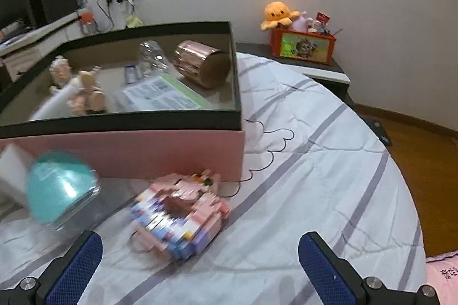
Which would take less wrapping paper to cover completely, the block-built pastel model or the box near (306, 46)?
the block-built pastel model
If a camera held a short fixed distance away must tile images to capture a whole object, which of the block-built pastel model or the box near (306, 46) would need more tiles?
the box
Would tapping the box near (306, 46) from the right move it closer to the middle of the image?
yes
